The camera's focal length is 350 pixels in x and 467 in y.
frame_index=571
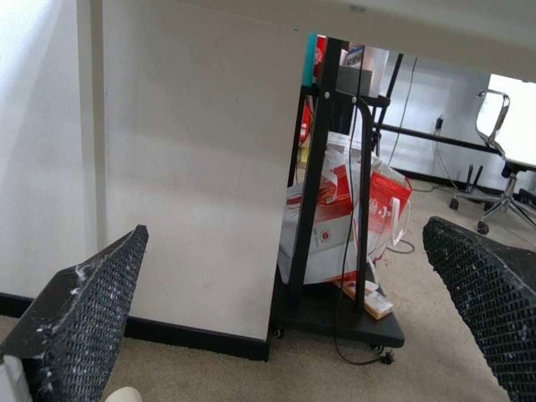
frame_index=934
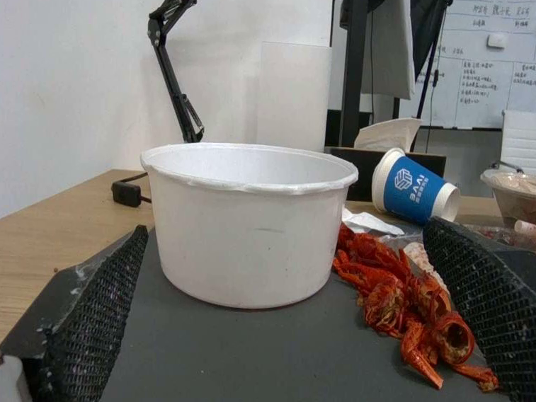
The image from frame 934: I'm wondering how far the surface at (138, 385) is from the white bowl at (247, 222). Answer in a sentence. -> The estimated distance from the surface at (138, 385) to the white bowl at (247, 222) is 11.4 cm.
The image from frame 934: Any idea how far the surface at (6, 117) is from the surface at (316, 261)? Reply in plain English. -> Straight-line distance, the surface at (6, 117) to the surface at (316, 261): 84.7 cm.
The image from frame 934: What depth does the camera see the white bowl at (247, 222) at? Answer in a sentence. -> The white bowl at (247, 222) sits 26.9 cm from the camera.
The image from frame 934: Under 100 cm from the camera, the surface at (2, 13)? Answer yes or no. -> Yes
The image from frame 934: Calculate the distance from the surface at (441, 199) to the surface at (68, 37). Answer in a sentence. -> The estimated distance from the surface at (68, 37) to the surface at (441, 199) is 78.0 cm.
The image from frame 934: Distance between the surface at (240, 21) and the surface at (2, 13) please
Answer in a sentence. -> distance from the surface at (240, 21) to the surface at (2, 13) is roughly 52.0 cm
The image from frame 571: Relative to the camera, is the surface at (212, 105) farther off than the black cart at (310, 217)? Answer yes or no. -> No
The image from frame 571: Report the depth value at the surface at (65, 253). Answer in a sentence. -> The distance from the camera to the surface at (65, 253) is 88.1 cm.
